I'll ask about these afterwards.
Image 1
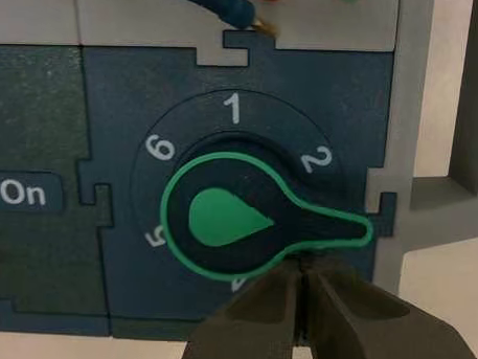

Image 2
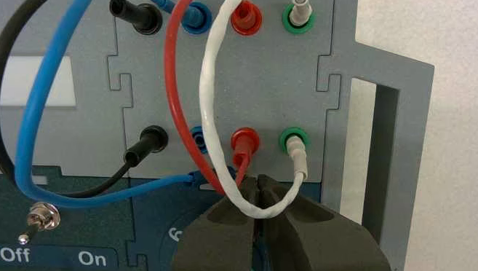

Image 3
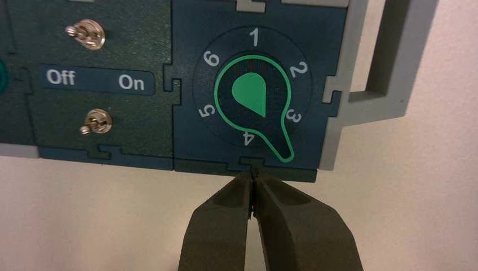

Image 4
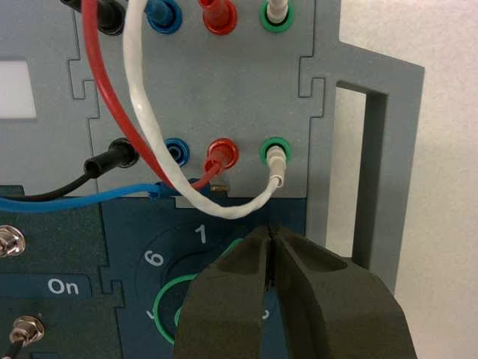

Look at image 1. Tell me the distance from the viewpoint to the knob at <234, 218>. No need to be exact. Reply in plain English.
About 13 cm.

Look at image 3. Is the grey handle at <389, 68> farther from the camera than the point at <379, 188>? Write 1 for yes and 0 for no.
0

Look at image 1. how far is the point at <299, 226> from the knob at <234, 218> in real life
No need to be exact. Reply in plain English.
2 cm

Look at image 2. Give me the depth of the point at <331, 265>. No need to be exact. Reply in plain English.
6 cm.

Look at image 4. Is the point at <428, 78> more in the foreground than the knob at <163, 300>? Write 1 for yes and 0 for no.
0

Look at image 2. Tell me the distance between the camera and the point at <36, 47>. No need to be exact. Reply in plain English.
Its depth is about 15 cm.

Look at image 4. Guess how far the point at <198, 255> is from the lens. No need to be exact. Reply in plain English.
Roughly 16 cm.

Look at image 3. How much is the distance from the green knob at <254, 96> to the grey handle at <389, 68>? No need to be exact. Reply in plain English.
Best guess: 9 cm.

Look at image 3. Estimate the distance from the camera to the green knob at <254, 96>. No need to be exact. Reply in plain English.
It's roughly 13 cm from the lens.

